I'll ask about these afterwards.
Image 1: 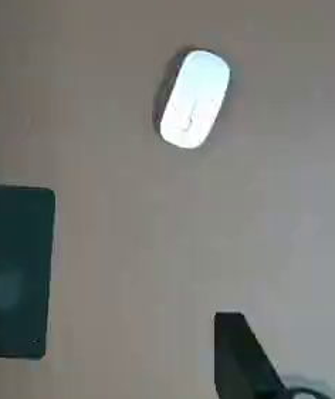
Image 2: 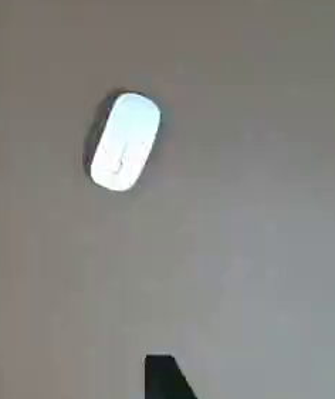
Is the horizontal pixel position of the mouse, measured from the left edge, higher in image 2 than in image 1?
no
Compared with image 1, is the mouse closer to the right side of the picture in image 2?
no
